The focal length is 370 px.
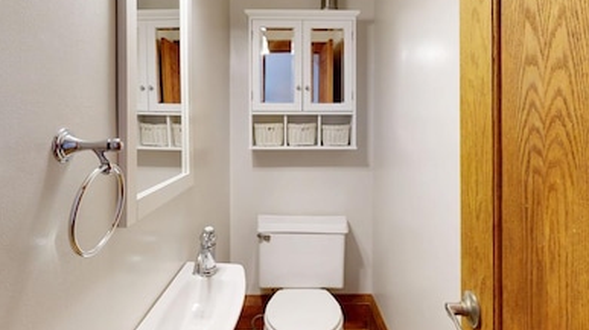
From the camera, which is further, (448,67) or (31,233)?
(448,67)

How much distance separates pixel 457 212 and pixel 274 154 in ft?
4.44

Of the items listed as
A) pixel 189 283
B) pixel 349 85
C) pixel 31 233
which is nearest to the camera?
pixel 31 233

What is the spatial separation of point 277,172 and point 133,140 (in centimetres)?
140

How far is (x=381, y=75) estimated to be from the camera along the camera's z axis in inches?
78.3

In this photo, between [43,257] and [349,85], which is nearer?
[43,257]

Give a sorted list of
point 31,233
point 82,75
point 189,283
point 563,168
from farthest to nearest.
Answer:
point 189,283 → point 82,75 → point 31,233 → point 563,168

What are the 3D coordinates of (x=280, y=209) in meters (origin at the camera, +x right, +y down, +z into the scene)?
(-0.08, 0.25, 2.28)

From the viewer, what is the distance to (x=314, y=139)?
83.5 inches

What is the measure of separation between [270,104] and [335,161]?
0.54 metres

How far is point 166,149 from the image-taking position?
1211 mm

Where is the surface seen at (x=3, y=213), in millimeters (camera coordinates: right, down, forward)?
(-414, 66, 549)

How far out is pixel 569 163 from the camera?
480mm

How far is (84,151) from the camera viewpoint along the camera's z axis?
725mm

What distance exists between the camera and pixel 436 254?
1232mm

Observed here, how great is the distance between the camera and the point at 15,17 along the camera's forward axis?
1.78 ft

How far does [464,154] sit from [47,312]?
0.80 meters

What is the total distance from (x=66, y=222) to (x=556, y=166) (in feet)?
2.63

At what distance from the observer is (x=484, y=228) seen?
0.67m

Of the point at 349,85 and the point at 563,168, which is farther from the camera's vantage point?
the point at 349,85

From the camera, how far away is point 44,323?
655mm

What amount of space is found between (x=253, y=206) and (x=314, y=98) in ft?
2.46

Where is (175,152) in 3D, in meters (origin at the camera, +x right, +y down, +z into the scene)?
(-0.41, -0.05, 1.30)
